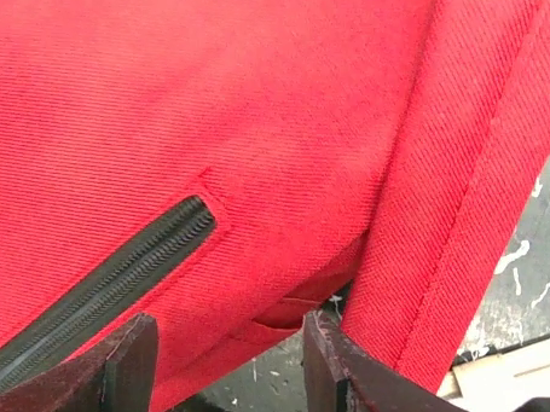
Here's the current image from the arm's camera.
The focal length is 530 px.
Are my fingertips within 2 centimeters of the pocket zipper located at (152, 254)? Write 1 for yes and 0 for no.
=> 0
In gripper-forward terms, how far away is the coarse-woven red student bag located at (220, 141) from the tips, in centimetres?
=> 4.7
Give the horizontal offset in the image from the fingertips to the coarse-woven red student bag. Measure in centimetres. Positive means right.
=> -0.2
